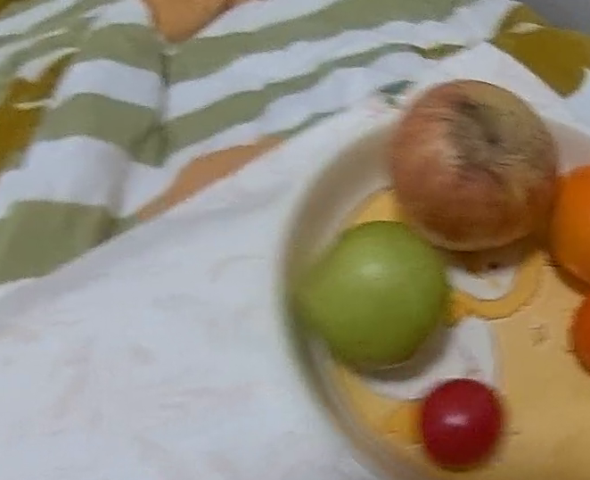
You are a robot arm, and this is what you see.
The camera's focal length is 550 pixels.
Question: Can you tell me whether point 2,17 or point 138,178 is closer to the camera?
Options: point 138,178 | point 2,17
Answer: point 138,178

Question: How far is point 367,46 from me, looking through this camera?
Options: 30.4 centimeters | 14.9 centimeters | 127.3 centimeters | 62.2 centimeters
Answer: 62.2 centimeters

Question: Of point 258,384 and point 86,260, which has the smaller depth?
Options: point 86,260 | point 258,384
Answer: point 258,384

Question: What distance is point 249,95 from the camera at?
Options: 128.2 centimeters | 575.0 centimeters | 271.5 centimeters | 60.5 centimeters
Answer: 60.5 centimeters

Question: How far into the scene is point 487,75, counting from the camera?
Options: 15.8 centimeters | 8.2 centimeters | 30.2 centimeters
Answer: 30.2 centimeters

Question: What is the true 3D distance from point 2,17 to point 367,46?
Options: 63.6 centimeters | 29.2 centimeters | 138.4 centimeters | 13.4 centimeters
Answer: 63.6 centimeters

